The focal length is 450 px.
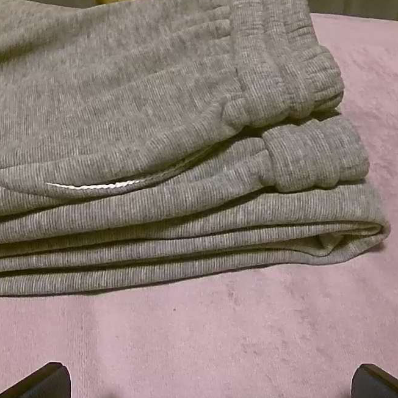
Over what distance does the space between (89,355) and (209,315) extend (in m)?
0.045

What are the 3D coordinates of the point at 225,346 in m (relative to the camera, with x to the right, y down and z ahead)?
(0.009, 0.050, 0.150)

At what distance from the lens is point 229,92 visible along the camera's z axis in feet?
0.561

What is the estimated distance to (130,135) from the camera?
166 millimetres

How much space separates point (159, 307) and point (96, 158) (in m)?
0.057

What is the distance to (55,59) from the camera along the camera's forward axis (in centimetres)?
21.5

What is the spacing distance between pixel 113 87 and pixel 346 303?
13.6cm

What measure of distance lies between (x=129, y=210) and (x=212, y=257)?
3.9 centimetres

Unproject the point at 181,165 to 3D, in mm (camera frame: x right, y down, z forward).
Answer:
(-6, -12, 160)

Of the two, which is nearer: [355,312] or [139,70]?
[355,312]

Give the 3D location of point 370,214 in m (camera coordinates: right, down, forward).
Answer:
(0.067, 0.005, 0.169)

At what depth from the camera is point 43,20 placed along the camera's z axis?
0.217 meters

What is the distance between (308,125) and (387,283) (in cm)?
7.0

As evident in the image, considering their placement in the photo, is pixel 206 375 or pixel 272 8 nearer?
pixel 206 375

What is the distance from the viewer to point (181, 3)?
0.725ft

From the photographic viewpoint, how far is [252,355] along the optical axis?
148 mm

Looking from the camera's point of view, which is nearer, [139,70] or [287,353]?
[287,353]

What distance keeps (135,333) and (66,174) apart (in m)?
0.059

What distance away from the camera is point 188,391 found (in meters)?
0.138

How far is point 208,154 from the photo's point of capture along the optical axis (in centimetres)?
16.5

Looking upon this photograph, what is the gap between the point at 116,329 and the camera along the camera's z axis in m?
0.153
